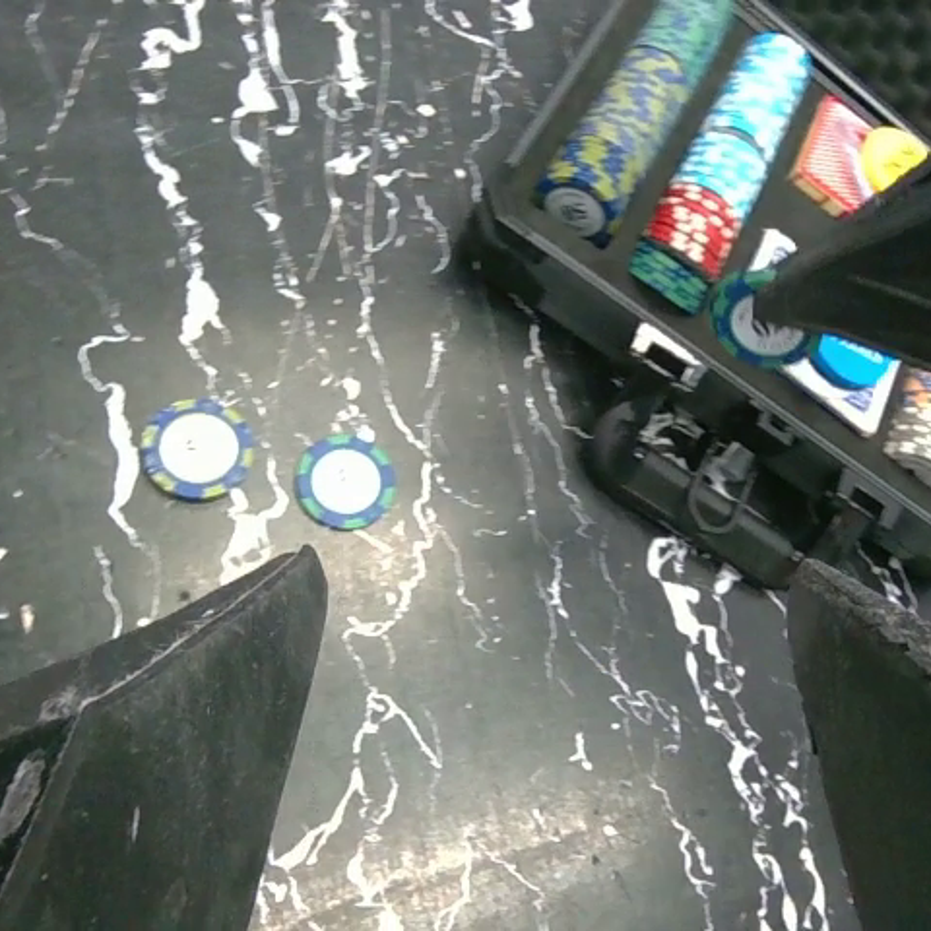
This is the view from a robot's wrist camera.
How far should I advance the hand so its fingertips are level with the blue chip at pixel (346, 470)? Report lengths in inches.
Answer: 5.6
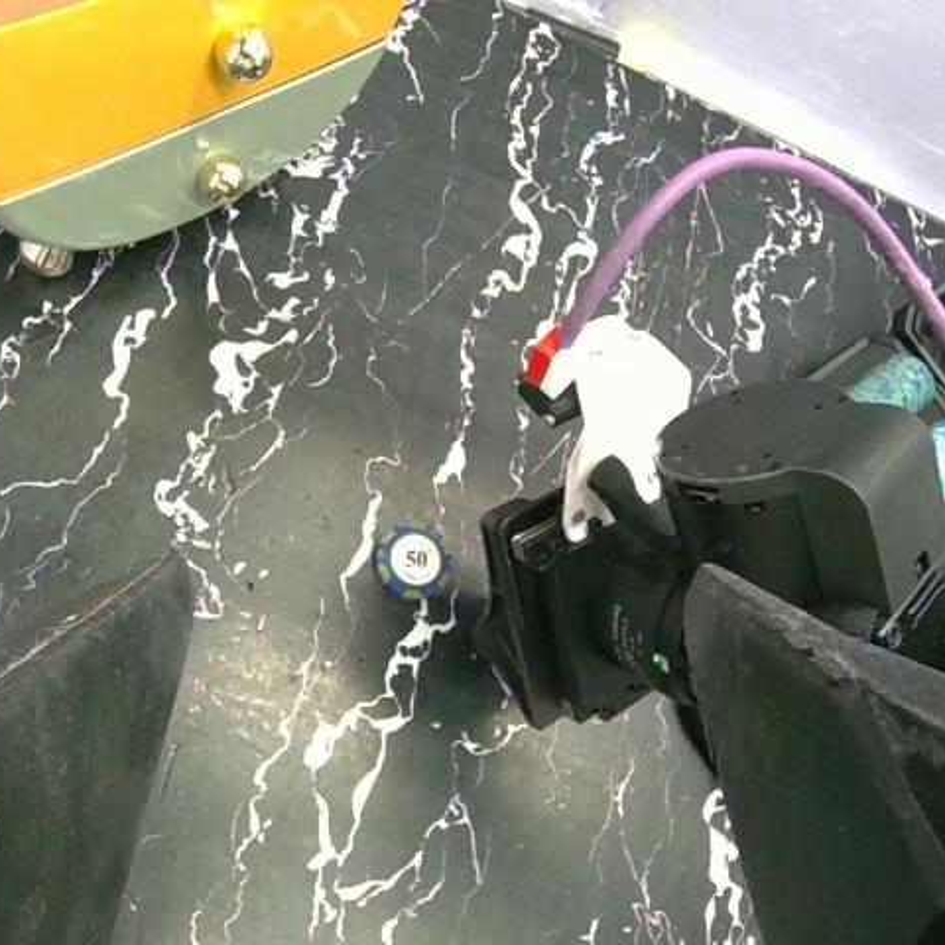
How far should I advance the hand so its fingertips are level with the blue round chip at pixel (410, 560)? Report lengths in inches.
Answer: 6.4
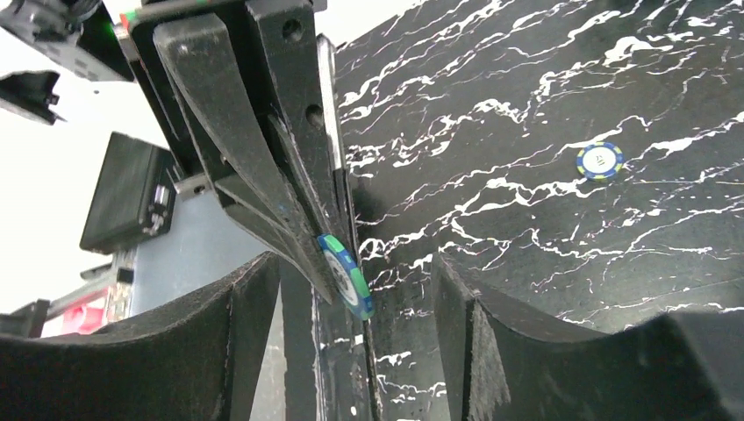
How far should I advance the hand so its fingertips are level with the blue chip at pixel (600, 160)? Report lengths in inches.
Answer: 7.5
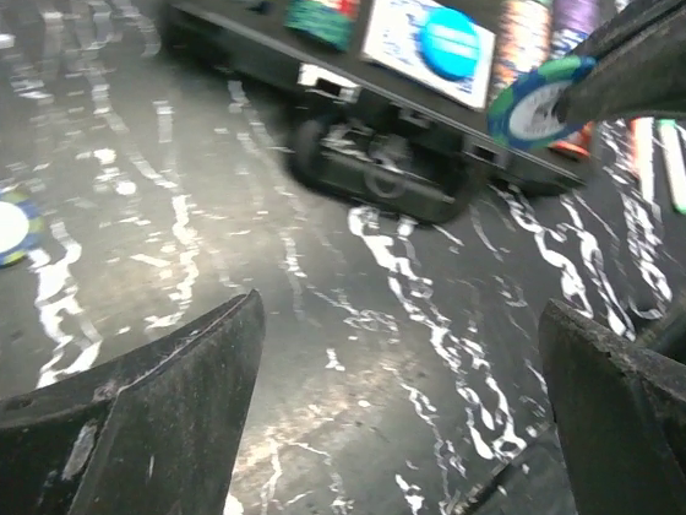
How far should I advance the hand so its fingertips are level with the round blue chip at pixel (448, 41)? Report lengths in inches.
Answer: 9.6
